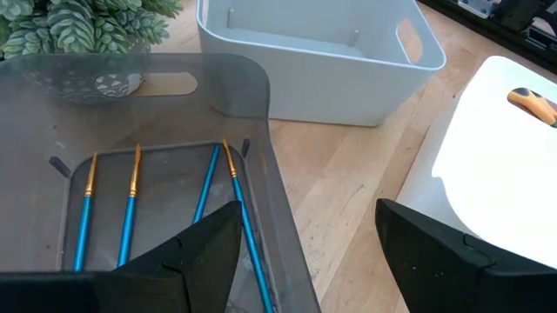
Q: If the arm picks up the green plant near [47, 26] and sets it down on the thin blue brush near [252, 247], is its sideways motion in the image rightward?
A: Yes.
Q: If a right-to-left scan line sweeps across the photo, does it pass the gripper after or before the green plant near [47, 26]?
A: Before.
